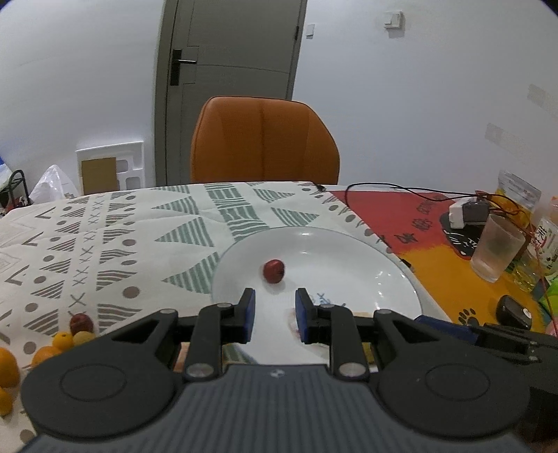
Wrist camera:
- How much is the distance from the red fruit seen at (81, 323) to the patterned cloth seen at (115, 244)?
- approx. 14.2 cm
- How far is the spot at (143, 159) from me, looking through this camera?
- approx. 145.0 cm
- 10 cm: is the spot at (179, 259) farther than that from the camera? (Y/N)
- Y
